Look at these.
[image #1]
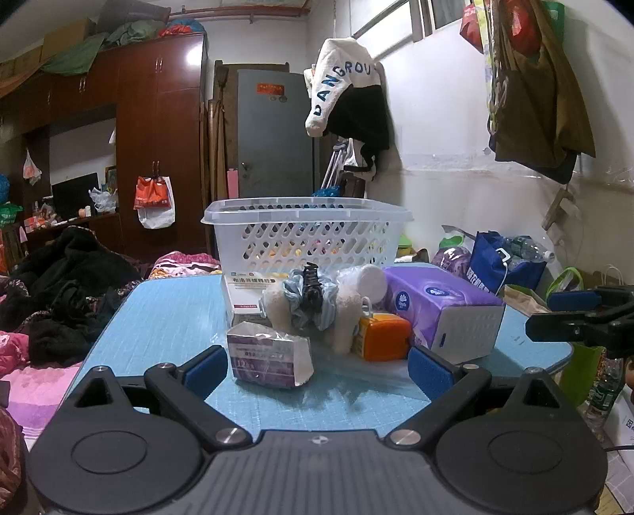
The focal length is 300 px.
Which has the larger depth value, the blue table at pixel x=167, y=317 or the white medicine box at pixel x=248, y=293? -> blue table
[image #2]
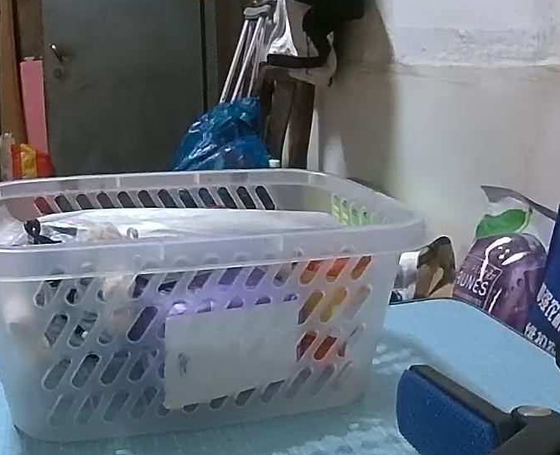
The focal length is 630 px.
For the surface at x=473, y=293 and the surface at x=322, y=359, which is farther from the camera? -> surface at x=473, y=293
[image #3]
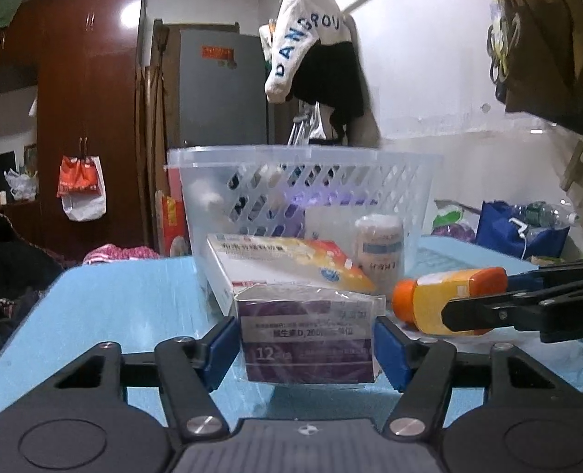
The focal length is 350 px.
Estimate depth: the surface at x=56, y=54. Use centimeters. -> 176.4
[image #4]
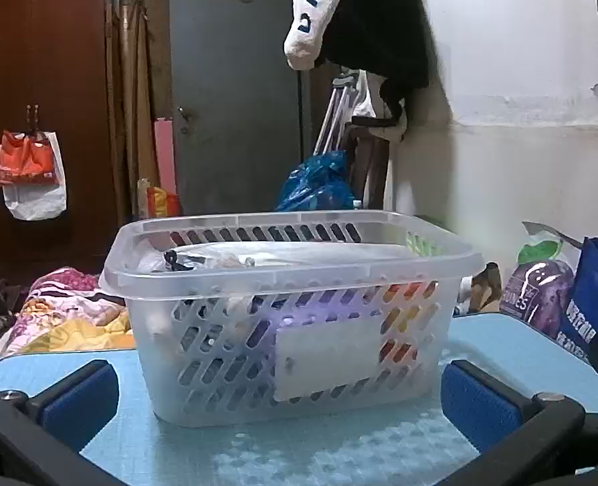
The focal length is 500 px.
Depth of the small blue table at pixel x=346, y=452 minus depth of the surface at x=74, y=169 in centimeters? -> -193.9
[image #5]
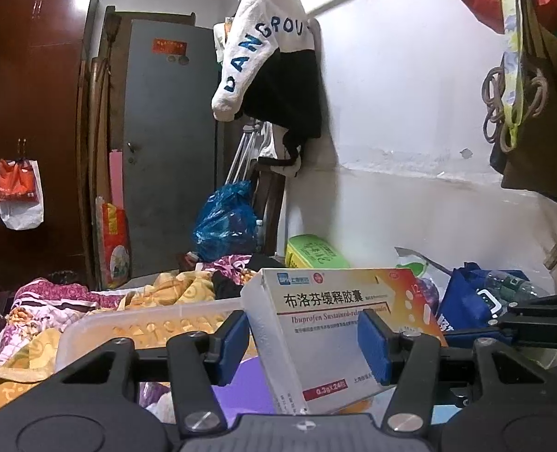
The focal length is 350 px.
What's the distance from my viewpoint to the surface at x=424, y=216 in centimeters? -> 95.0
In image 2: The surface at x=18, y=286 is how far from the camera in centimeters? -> 30.0
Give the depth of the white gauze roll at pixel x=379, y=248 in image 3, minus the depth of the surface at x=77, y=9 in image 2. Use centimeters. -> -223.7
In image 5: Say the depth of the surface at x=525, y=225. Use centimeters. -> 66.2
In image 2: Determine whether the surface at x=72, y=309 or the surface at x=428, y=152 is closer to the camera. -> surface at x=72, y=309
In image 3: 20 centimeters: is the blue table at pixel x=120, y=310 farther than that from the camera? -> yes
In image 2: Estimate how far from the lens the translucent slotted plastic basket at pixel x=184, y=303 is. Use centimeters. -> 33.7
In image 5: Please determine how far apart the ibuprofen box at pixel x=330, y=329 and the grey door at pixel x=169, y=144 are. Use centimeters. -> 254.5
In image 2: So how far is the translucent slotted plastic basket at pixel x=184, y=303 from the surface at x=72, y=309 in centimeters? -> 6.1
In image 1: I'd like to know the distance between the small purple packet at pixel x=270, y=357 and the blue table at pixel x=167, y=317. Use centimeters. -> 19.4
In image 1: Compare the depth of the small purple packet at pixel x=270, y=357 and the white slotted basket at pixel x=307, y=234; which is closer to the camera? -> small purple packet
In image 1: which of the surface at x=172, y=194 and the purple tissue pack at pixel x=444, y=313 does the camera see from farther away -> surface at x=172, y=194
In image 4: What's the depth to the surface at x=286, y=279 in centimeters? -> 31.9
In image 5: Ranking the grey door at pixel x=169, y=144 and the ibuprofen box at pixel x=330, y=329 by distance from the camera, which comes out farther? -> grey door
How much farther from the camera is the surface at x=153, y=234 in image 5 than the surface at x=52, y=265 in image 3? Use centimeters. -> 141.9
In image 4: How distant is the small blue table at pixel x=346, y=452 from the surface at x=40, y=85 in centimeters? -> 239.9
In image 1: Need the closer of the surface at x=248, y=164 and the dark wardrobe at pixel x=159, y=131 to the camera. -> dark wardrobe at pixel x=159, y=131
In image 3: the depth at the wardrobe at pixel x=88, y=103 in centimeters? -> 195.6
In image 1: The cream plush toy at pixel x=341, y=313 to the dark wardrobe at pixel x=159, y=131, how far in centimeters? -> 249.7
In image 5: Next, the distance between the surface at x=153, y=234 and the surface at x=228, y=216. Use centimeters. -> 116.5
